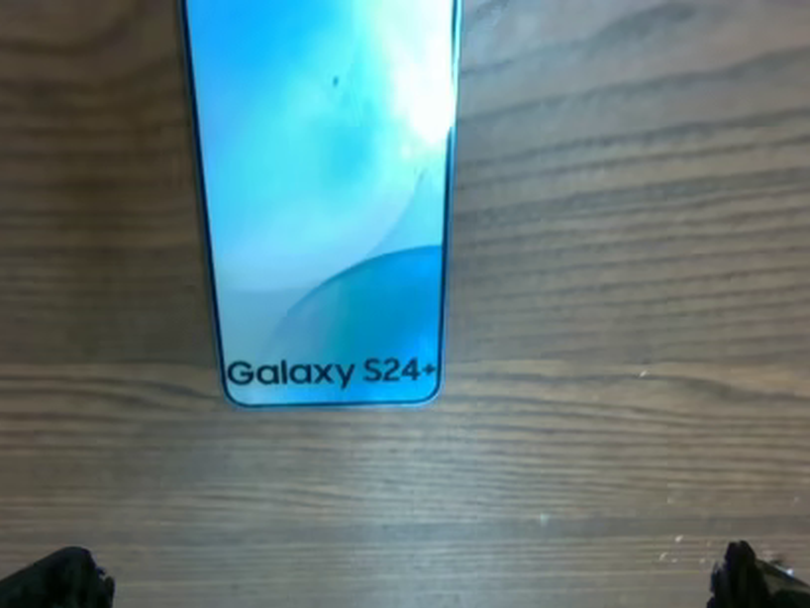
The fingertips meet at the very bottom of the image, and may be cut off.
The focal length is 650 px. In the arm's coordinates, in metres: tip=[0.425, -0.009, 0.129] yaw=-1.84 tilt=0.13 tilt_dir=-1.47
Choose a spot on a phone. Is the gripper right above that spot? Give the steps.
Phone: pixel (323, 76)
Where the gripper would land: (368, 309)
Offset right in the picture ≈ -0.011 m
Offset up in the picture ≈ 0.069 m
Picture right, in the arm's axes = (cos(yaw), sin(yaw)) = (cos(-1.84), sin(-1.84)) = (-0.266, -0.964)
Picture up, in the arm's axes = (-sin(yaw), cos(yaw)) = (0.964, -0.266)
Move = offset right · picture right + offset up · picture up = -0.011 · (-0.266, -0.964) + 0.069 · (0.964, -0.266) = (0.069, -0.008) m
New position = tip + move = (0.425, -0.009) + (0.069, -0.008) = (0.494, -0.017) m
Distance to move = √(0.069² + (-0.008)²) = 0.069 m
Lined up (within 0.02 m)? 0.069 ≥ 0.02, so no
